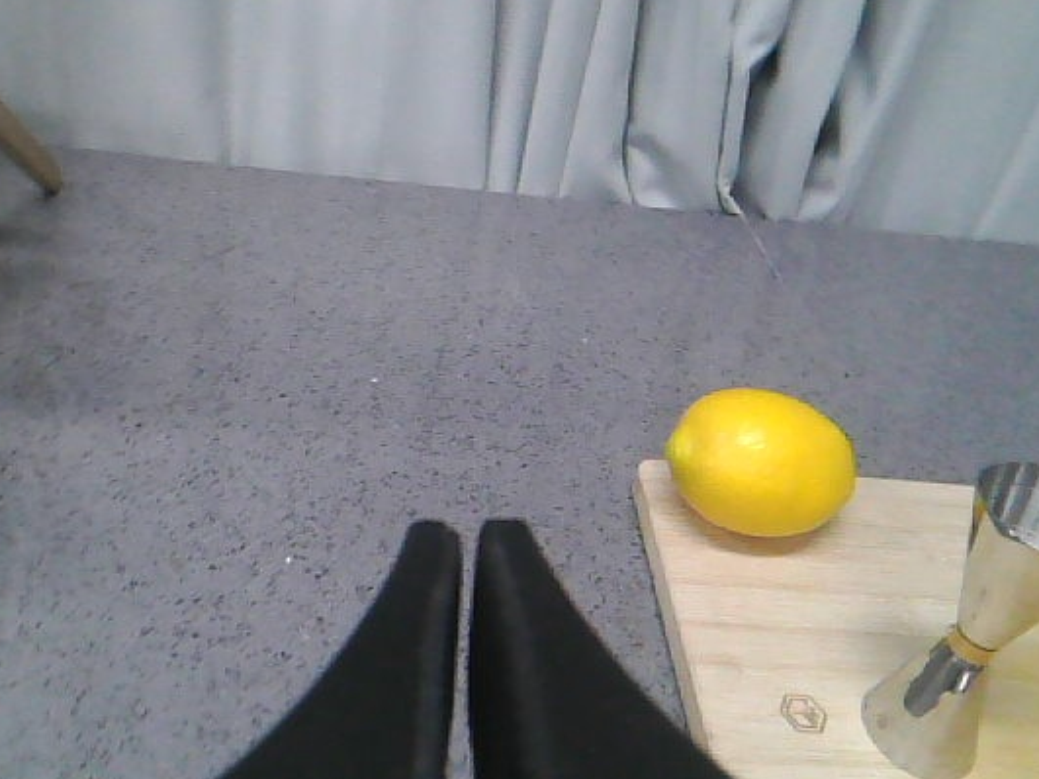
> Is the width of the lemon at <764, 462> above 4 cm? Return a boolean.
True
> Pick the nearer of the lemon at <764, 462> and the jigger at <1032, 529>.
The jigger.
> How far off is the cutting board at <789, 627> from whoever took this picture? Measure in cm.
About 40.2 cm.
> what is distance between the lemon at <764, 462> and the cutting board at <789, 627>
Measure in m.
About 0.068 m.
